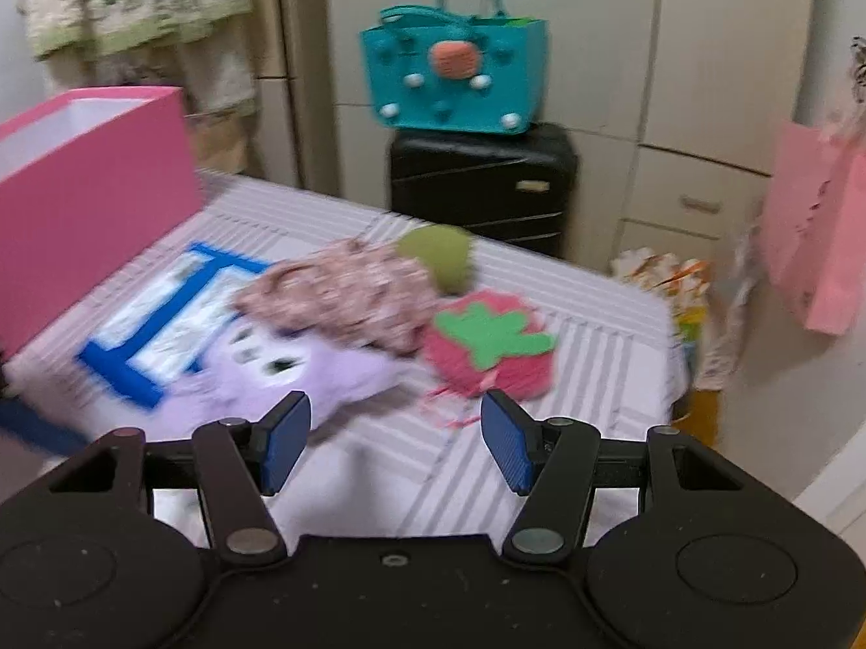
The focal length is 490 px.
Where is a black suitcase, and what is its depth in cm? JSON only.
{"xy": [483, 193], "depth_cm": 86.0}
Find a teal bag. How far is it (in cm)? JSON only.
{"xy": [457, 70], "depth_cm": 74.8}
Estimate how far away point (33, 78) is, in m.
1.132
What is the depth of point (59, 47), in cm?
71.4
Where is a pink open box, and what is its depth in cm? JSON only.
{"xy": [44, 206], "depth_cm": 25.3}
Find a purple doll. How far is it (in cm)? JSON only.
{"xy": [297, 369], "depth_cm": 20.5}
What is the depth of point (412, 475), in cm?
20.3
